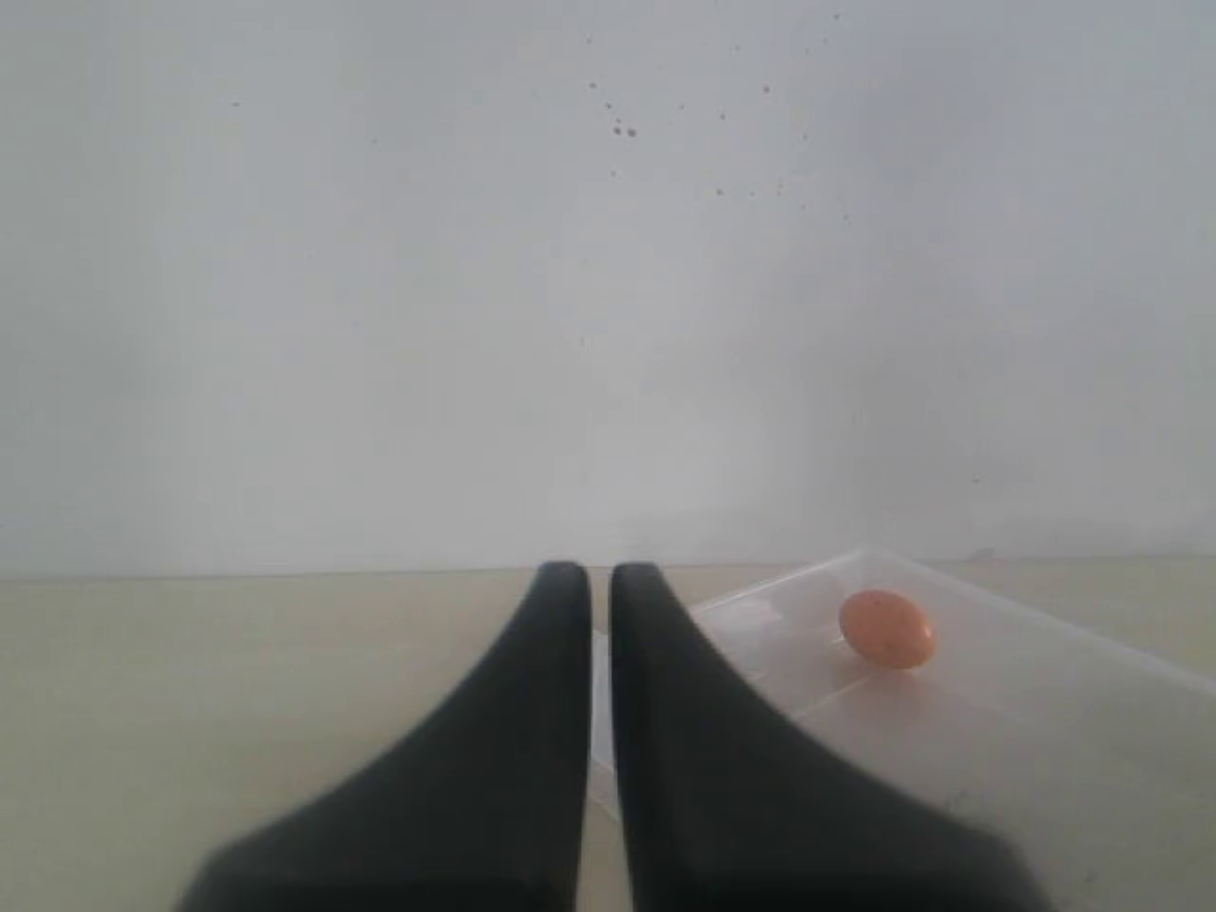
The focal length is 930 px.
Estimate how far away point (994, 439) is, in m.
0.73
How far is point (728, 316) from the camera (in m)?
0.67
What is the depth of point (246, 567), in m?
0.71
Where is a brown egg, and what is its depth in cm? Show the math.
Pixel: (884, 626)
Edge pixels: (840, 628), (931, 628)
Size in the image = 931 - 840 = 91 px
Physical size ≈ 5.3 cm
Depth = focal length · physical size / size in the image = 930 · 5.3 / 91 = 54.2 cm
